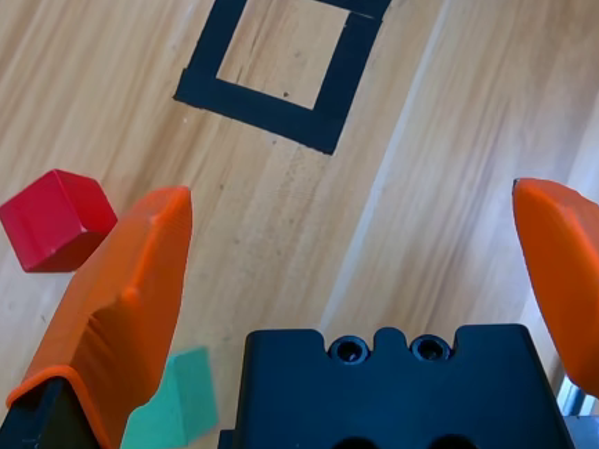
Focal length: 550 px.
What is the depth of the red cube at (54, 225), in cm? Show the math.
Real span ≈ 5.6 cm
Edges: (15, 253), (103, 191)
Span in pixels = √((103 - 15)² + (253 - 191)²) = 108 px
Depth = focal length × real span / span in pixels = 550 × 5.6 / 108 = 28.5 cm
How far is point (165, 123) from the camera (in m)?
0.321
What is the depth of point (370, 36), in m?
0.306
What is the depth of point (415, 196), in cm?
28.6
